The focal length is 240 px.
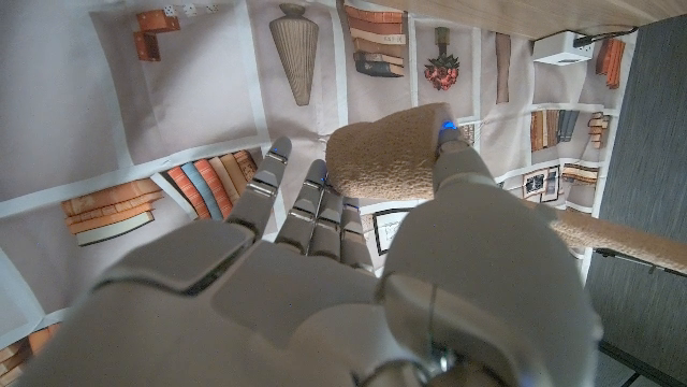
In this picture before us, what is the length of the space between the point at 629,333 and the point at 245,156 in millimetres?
2301

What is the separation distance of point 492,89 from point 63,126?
0.797 meters

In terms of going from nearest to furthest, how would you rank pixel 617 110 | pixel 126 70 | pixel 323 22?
pixel 126 70
pixel 323 22
pixel 617 110

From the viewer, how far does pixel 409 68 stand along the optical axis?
19.33 inches

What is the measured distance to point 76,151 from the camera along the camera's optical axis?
31.4 cm

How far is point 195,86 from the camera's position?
0.349m

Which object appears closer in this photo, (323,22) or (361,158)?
(361,158)

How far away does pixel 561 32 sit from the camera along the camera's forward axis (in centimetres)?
57.5

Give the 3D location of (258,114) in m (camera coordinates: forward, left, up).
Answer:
(0.405, 0.152, 0.137)

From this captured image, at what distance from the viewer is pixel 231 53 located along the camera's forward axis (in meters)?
0.360

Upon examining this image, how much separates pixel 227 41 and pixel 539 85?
79.2cm

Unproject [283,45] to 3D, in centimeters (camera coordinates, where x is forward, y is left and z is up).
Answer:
(38.7, 10.3, 23.3)

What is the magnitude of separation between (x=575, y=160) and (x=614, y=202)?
1099 mm

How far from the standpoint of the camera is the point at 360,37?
43.4 centimetres

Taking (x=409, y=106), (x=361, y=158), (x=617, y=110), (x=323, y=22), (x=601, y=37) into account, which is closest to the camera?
(x=361, y=158)

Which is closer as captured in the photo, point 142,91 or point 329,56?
point 142,91

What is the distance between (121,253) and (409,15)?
0.628 metres

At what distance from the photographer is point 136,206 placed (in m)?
0.352

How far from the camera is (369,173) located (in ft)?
0.416

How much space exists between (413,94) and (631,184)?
1.735 meters

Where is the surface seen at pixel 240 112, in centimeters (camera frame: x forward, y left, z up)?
(39.3, 17.6, 13.6)

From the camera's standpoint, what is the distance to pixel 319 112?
0.441 m

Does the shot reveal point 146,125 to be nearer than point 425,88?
Yes
